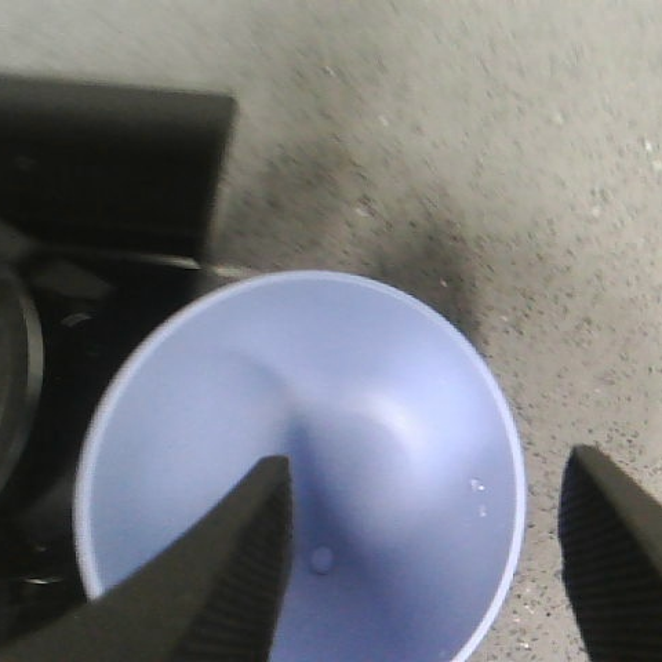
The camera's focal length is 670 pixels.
Input: Is 0.093 m more than the distance from the fingertips to the lighter blue bowl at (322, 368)?
a) No b) Yes
Output: a
